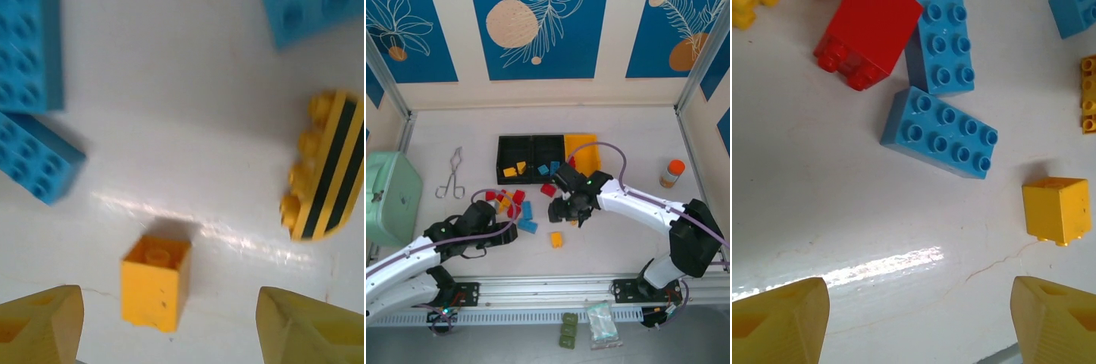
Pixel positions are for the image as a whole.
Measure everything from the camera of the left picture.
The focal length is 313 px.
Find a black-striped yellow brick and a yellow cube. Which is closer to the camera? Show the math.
Black-striped yellow brick: pixel (330, 176), depth ~ 12.2 cm
Yellow cube: pixel (156, 281), depth ~ 16.0 cm
Comparison: 12.2 < 16.0
Answer: black-striped yellow brick
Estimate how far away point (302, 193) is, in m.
0.129
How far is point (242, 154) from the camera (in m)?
0.160
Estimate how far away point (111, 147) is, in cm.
18.0
